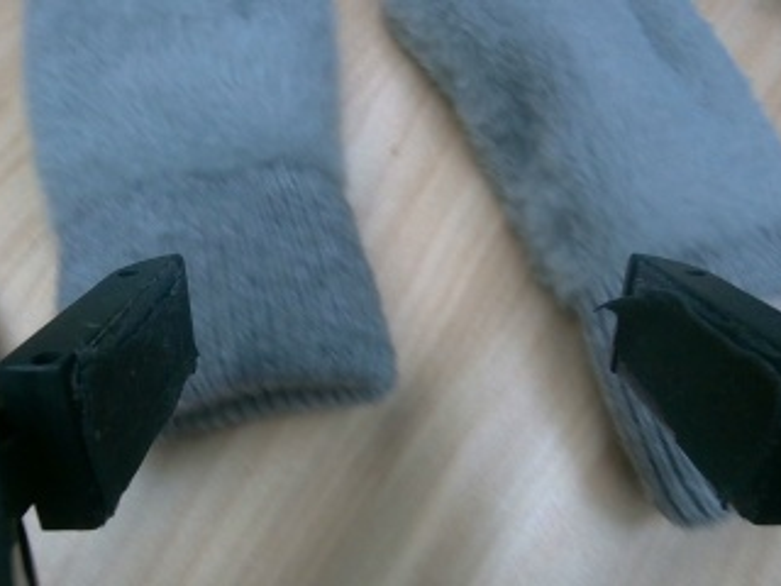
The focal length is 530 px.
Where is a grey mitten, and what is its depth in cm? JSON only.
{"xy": [635, 159], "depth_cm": 14.0}
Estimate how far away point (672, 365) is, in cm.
8.4
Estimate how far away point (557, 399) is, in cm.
15.2
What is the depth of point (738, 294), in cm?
7.8
